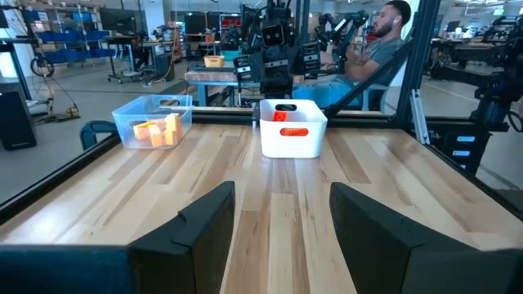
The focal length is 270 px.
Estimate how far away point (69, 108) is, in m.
3.478
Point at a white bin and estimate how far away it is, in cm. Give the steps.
Location: (300, 146)
Endpoints: (261, 129), (324, 129)
Size in the image = 324 - 261 = 63 px
Physical size ≈ 12.9 cm
Depth = focal length × physical size / size in the image = 270 × 12.9 / 63 = 55.3 cm
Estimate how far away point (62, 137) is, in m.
2.869
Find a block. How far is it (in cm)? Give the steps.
Location: (155, 133)
Endpoints: (153, 124), (158, 146)
Size in the image = √((158 - 153)² + (146 - 124)²) = 23 px
Physical size ≈ 5.2 cm
Depth = focal length × physical size / size in the image = 270 × 5.2 / 23 = 61.0 cm
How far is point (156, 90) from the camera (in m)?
4.164
